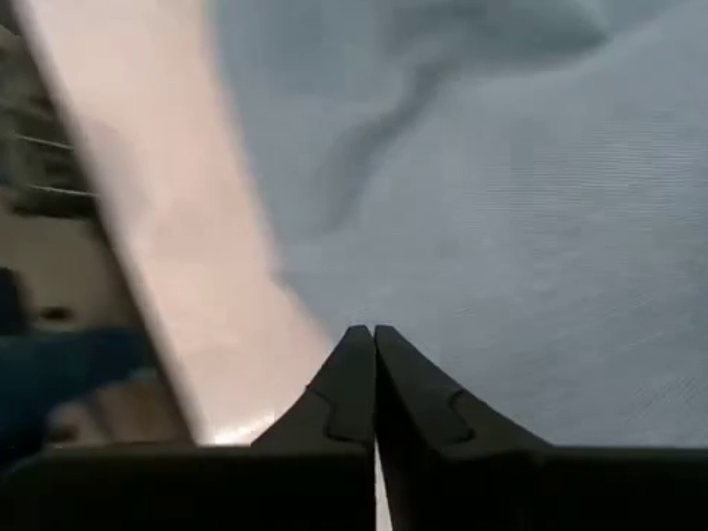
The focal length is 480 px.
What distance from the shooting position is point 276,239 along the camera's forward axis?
283 millimetres

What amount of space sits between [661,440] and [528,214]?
0.12 metres

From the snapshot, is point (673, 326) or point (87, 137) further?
point (87, 137)

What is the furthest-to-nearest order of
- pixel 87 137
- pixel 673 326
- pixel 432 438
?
pixel 87 137
pixel 673 326
pixel 432 438

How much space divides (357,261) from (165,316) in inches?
5.53

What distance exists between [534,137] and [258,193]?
0.508 feet

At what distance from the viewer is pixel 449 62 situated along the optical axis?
0.25 meters

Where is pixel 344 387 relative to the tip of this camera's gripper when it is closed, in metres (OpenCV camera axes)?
(-0.005, 0.000, -0.036)

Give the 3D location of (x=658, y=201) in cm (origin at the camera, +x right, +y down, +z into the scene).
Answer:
(13.3, -2.8, 21.6)

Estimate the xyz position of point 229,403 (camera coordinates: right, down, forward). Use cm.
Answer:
(-7.8, 8.6, 29.2)

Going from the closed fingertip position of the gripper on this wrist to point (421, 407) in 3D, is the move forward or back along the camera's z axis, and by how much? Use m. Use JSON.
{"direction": "back", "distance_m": 0.040}

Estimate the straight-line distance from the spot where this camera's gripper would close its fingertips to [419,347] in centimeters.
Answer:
14.8

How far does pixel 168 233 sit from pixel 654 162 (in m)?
0.27

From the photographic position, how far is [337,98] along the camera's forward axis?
0.27 m

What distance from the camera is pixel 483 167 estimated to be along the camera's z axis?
0.24 meters

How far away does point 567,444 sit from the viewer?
227 mm

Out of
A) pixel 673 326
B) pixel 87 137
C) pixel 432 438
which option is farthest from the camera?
pixel 87 137

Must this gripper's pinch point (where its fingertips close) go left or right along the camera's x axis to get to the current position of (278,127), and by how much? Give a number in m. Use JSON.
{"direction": "left", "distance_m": 0.050}

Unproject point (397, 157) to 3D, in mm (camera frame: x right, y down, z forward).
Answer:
(23, -58, 257)

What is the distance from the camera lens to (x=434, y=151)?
0.820ft

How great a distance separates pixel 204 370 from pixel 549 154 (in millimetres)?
233

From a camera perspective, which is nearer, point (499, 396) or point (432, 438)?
point (432, 438)

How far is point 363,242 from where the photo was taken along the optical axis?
10.34 inches

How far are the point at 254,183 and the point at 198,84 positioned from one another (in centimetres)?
8.0

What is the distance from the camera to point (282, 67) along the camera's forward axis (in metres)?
0.28

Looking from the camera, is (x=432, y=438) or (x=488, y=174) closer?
(x=432, y=438)

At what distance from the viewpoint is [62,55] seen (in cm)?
34.8
